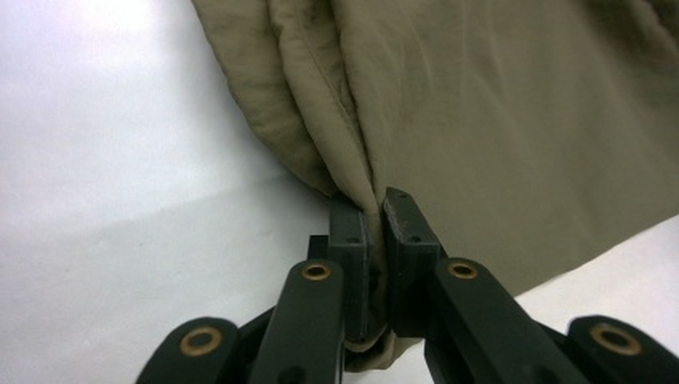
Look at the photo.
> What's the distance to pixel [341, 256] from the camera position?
7.8 cm
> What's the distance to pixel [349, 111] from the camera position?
11.2 cm
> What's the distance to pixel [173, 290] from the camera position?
11.0 cm
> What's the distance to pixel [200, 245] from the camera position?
11.6 cm
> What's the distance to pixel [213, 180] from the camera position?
12.4 cm
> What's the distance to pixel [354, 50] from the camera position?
11.9 cm
